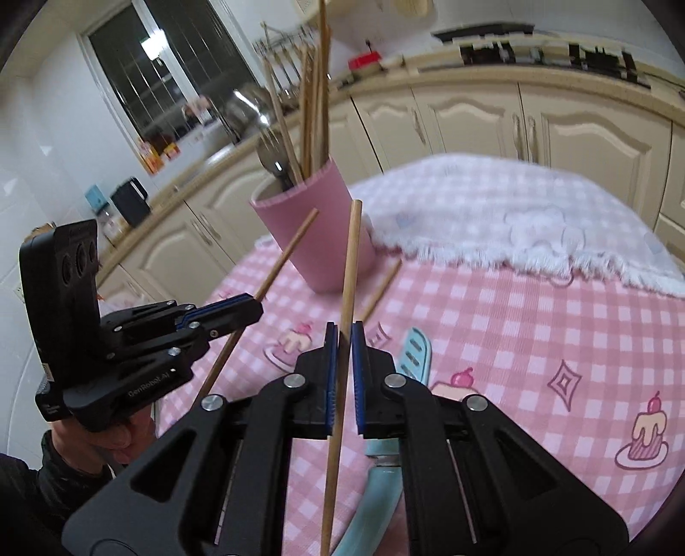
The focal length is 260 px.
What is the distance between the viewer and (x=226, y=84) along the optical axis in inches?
50.09

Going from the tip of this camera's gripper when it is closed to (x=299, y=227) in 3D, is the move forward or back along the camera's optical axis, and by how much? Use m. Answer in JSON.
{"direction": "forward", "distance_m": 0.078}

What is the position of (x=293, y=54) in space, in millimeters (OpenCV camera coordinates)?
(-325, -1338, 1274)

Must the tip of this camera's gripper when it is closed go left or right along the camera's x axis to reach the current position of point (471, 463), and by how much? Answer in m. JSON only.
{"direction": "right", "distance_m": 0.033}

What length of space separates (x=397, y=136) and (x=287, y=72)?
94.3 cm

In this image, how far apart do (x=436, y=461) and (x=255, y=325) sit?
9.97 inches

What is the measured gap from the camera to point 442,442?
0.052 meters

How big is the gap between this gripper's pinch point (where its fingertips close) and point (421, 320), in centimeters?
8.8

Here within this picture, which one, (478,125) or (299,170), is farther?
(478,125)

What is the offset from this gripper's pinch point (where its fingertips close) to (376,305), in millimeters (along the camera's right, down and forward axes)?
(26, 0, 95)

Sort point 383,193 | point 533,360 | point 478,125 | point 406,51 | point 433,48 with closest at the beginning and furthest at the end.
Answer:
1. point 533,360
2. point 383,193
3. point 478,125
4. point 433,48
5. point 406,51

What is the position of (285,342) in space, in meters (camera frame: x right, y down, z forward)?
(-0.056, 0.074, 0.236)

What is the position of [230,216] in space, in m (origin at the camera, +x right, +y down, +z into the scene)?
(-0.487, -0.202, 1.044)

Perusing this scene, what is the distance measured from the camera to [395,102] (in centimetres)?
85.5

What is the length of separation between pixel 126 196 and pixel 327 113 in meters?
1.297

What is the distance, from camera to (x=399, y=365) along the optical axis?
0.173 m

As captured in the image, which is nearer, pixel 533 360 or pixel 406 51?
pixel 533 360

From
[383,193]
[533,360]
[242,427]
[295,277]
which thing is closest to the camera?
[242,427]

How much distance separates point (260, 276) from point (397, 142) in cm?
95.1

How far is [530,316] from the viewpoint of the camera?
6.02 inches

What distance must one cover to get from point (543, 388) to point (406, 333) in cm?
11.1

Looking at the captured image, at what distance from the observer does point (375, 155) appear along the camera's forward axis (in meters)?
1.263

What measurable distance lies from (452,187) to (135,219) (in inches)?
54.71

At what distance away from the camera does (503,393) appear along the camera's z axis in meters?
0.128

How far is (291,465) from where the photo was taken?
0.146m

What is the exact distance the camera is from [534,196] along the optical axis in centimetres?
22.3

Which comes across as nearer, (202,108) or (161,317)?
(161,317)
